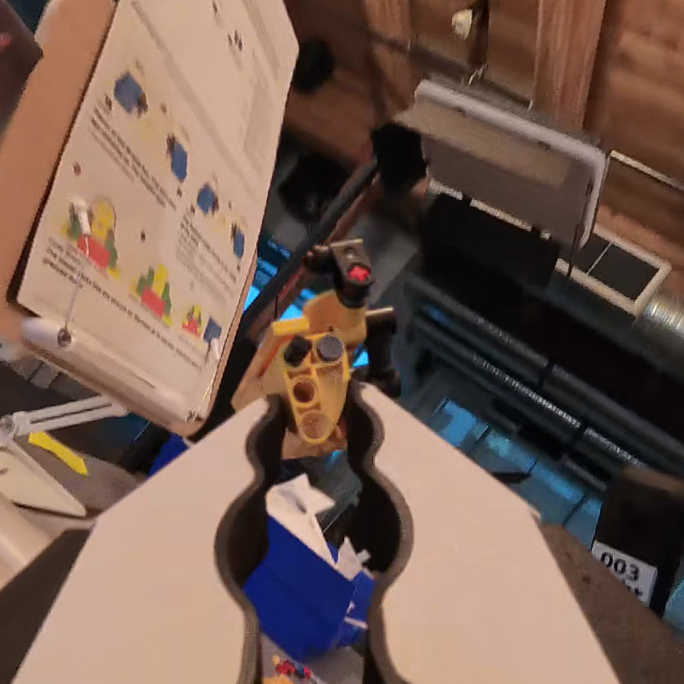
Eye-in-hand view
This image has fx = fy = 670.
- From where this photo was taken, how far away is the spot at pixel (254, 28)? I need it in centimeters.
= 70.8
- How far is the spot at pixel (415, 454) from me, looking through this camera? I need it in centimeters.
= 10.9
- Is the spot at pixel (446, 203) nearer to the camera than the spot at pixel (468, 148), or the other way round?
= spot at pixel (468, 148)
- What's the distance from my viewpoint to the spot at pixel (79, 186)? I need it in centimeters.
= 47.7
